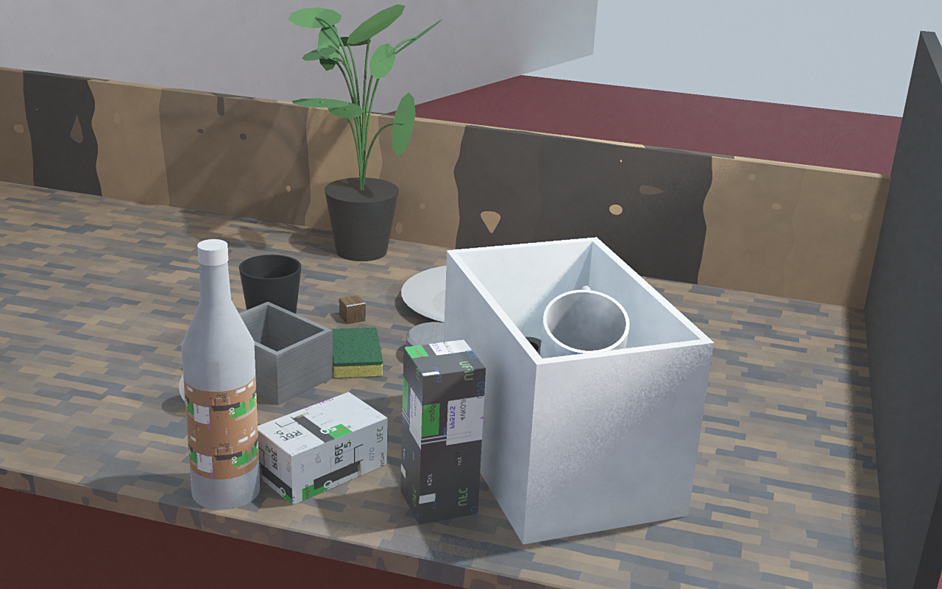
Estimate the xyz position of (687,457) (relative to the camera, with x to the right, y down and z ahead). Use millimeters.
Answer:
(238, 179, 1254)

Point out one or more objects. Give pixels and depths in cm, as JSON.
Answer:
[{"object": "bottle", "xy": [220, 392], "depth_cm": 120.1}]

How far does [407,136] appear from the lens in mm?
1800

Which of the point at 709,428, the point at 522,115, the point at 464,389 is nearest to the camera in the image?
the point at 464,389

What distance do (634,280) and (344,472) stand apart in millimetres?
404

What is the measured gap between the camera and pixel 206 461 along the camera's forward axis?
123.8 centimetres

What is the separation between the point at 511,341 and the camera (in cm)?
120.2

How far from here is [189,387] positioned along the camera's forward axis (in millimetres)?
1210

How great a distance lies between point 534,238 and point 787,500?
2.408 ft

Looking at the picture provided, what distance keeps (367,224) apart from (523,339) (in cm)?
73.5

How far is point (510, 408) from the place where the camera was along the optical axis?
1226 mm

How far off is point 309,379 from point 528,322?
299 millimetres

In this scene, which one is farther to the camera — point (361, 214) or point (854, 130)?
point (854, 130)

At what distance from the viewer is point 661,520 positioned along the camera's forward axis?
1.280m

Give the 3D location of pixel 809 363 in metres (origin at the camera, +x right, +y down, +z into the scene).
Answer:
(0.487, 0.099, 1.643)

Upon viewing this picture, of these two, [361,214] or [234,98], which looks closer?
[361,214]

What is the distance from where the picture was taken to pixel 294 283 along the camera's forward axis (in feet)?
5.234

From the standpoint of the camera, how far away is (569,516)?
123.4 cm
